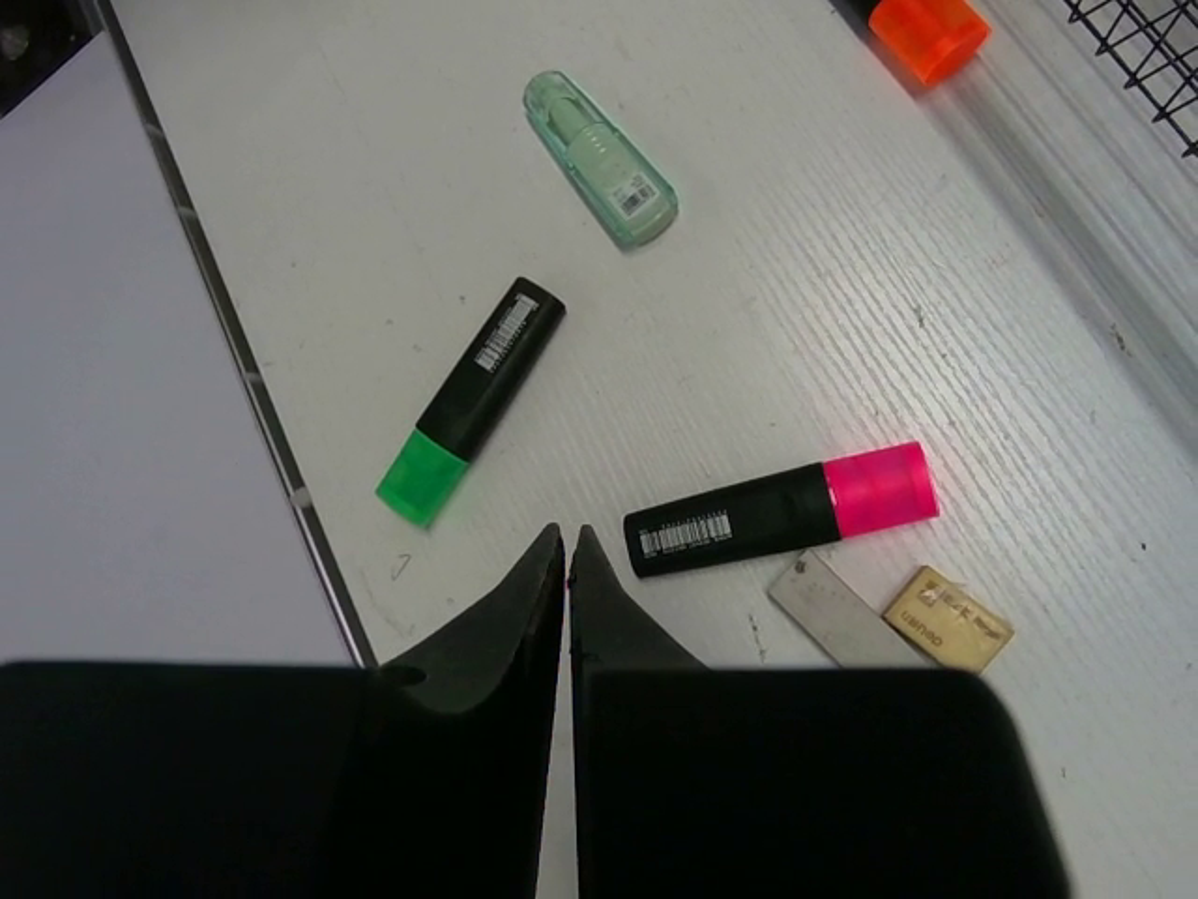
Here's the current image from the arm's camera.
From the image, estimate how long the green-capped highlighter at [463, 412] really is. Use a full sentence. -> In real life, the green-capped highlighter at [463, 412] is about 105 millimetres long.
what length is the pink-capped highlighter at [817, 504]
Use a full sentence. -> Measured along its longest side, the pink-capped highlighter at [817, 504] is about 104 millimetres.
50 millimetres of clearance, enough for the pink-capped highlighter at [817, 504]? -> yes
